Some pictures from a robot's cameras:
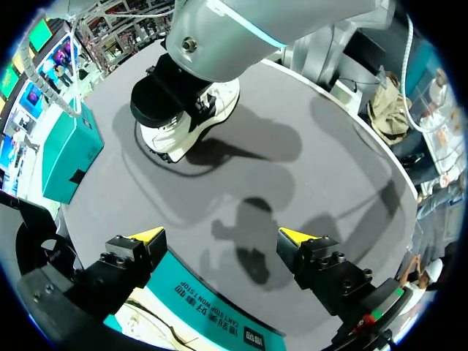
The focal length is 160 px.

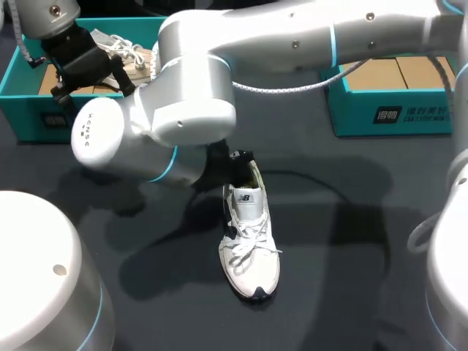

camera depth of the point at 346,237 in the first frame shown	261 mm
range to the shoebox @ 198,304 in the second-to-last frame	185 mm
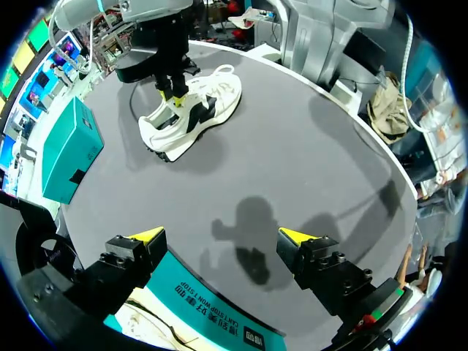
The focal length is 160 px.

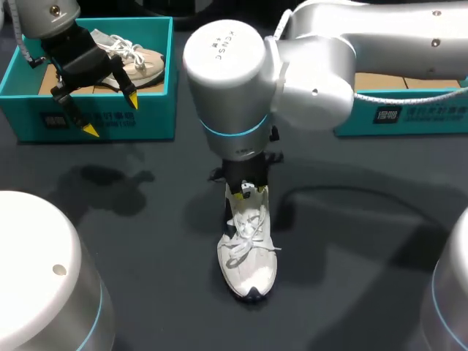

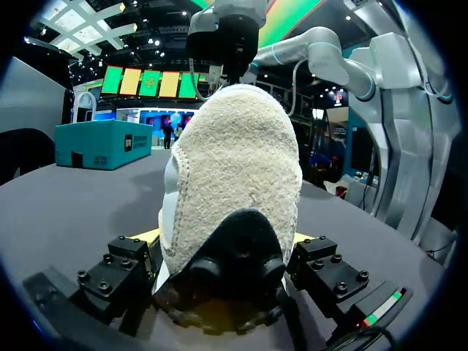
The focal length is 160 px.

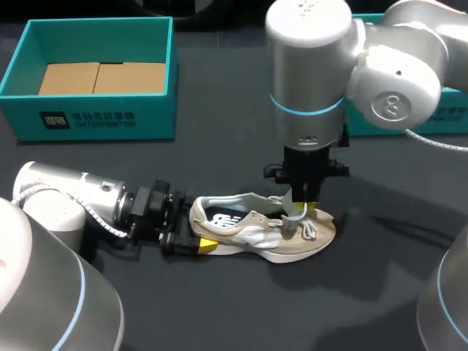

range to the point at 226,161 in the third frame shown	341 mm
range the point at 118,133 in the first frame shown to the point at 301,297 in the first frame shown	684 mm
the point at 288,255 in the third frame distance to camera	87 mm
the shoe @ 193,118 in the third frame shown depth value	306 mm
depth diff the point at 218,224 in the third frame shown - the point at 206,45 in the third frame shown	-234 mm
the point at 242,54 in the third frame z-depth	481 mm
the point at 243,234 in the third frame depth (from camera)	291 mm
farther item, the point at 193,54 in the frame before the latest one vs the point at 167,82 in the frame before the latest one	The point at 167,82 in the frame before the latest one
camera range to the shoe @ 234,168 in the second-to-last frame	63 mm
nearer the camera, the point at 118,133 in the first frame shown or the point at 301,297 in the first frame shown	The point at 301,297 in the first frame shown
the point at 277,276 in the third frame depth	256 mm
